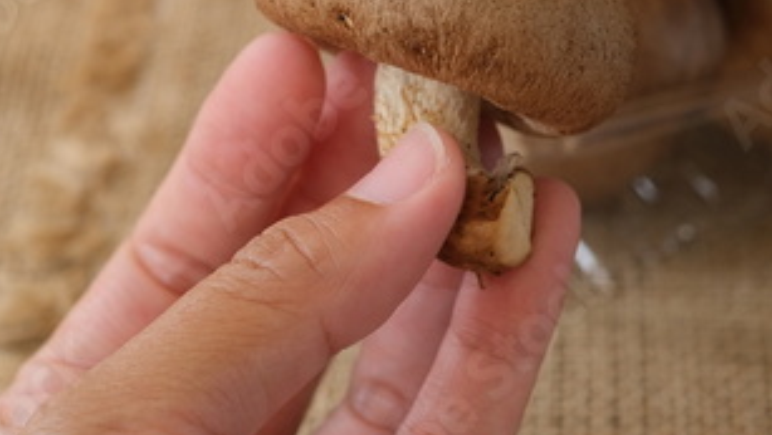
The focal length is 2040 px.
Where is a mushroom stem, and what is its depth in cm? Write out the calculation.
Position in the image: (484, 189)
Endpoints: (393, 66), (521, 262)
Size in the image = sqrt((521 - 393)^2 + (262 - 66)^2) = 234 px
Real size: about 3.1 cm
Depth = focal length * real size / size in the image = 2040 * 3.1 / 234 = 27.0 cm
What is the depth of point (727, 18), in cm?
34.0
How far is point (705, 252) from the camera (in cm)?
35.8
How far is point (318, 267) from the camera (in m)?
0.244
